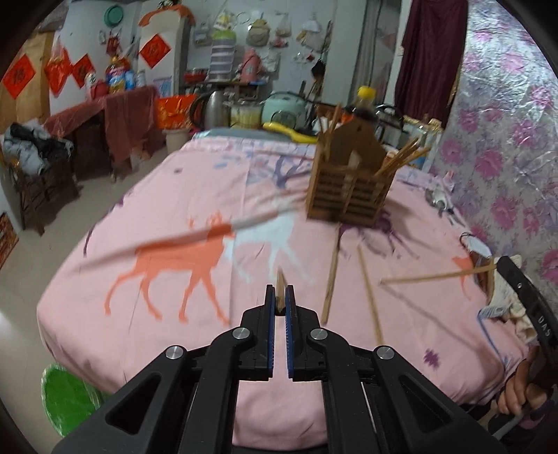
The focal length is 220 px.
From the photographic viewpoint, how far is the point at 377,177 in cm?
34.5

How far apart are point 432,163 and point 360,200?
706 millimetres

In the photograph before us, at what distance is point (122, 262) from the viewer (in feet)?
0.85

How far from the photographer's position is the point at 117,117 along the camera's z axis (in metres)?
1.06

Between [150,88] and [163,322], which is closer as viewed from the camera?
[163,322]

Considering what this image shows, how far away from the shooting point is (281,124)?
0.88 meters

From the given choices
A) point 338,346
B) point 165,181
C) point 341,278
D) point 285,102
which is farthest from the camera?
point 285,102

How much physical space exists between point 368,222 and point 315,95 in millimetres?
2257

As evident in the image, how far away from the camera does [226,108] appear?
35.13 inches

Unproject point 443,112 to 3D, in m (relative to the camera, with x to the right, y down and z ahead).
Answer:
(0.669, -0.513, 0.570)

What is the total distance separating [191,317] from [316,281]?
0.566ft

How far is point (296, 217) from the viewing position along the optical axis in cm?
40.2

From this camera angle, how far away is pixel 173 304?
0.765 ft

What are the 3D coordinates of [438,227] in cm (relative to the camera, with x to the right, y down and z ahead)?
(41.9, -2.6, 45.7)

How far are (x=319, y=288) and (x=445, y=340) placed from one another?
0.22 metres

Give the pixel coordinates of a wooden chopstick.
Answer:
[279, 280]

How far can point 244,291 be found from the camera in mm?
267

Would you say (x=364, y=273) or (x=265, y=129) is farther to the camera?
(x=265, y=129)

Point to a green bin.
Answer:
[69,401]
